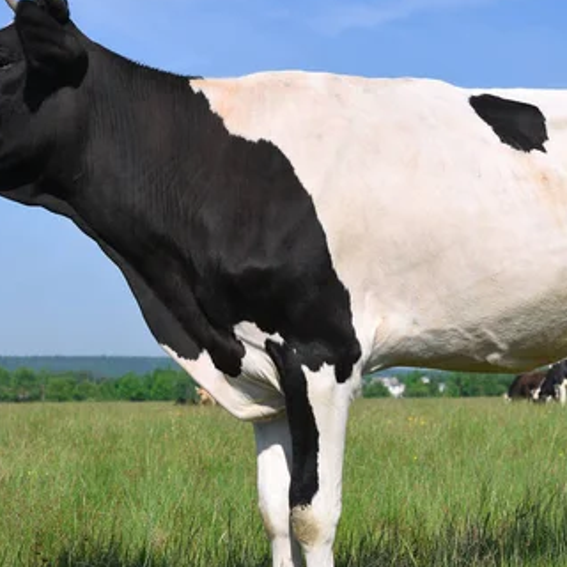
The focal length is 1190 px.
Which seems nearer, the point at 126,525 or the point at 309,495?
the point at 309,495

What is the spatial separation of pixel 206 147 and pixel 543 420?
11747 millimetres

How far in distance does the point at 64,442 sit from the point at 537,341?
26.7 feet

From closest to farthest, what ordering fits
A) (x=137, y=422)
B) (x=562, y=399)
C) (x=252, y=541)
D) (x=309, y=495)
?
(x=309, y=495) < (x=252, y=541) < (x=137, y=422) < (x=562, y=399)

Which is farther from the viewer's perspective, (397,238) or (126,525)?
(126,525)

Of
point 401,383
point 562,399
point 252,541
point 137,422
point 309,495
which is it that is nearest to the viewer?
point 309,495

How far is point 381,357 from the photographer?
611 centimetres

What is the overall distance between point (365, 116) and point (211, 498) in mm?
3796

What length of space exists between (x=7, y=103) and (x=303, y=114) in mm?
1540

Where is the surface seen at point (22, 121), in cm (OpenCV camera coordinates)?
(-136, -85, 621)

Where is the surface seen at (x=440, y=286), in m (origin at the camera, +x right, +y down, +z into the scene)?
(0.80, 0.01, 6.08)

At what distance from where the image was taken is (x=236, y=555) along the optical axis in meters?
7.65

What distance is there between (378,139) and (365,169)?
22 centimetres

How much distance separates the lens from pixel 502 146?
6374mm

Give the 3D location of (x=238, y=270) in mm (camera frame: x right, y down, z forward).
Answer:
(-224, -67, 5927)

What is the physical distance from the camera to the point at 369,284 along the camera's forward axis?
19.5 feet

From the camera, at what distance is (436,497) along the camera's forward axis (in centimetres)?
893

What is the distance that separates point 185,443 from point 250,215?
23.4ft

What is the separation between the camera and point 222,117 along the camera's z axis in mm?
6292

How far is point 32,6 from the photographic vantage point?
19.8 ft

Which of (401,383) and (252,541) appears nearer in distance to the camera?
(252,541)

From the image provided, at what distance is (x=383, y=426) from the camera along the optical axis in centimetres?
1578

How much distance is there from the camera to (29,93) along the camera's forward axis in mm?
6226
